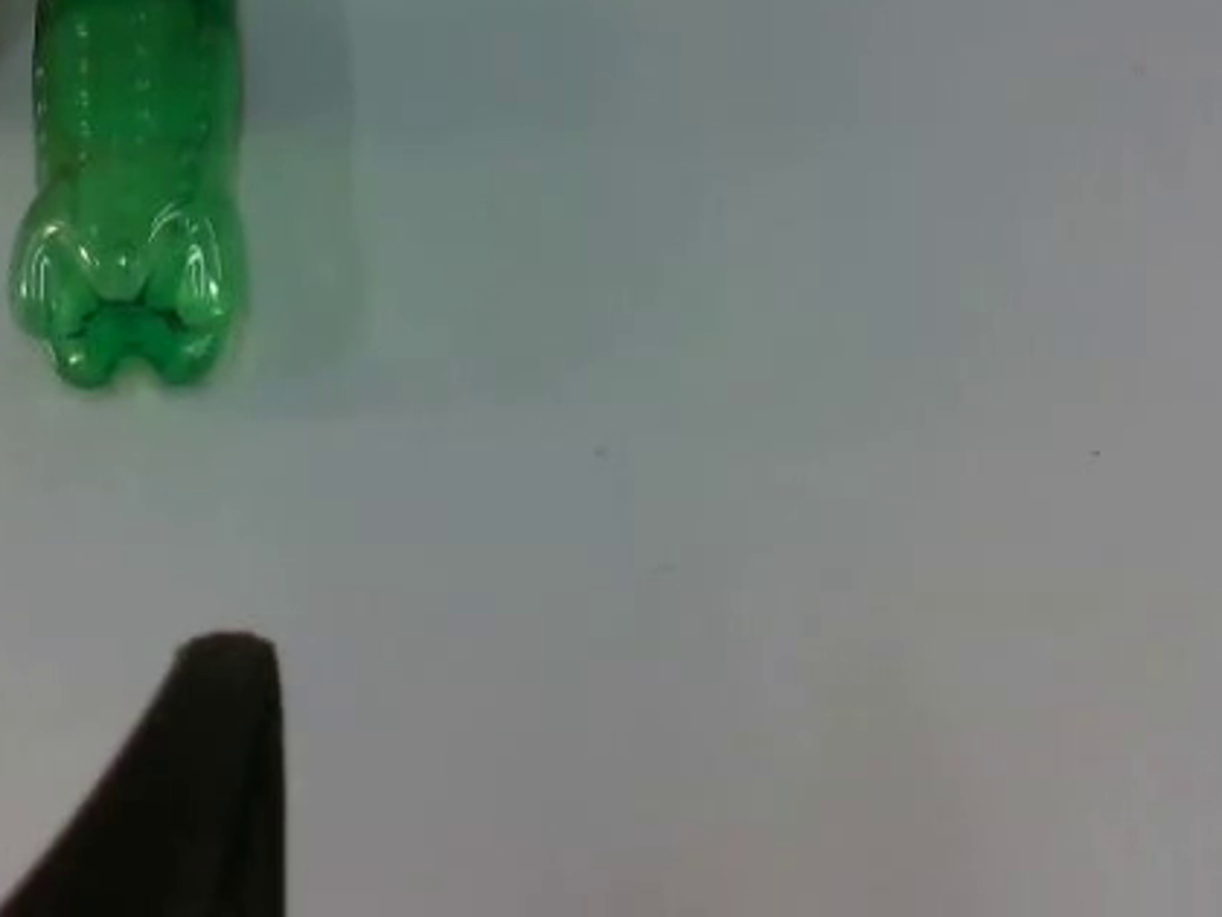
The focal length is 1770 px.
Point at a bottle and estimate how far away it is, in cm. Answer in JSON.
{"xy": [132, 245], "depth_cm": 45.0}
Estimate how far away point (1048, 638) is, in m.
0.43
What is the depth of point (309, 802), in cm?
40.5
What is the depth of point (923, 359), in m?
0.48
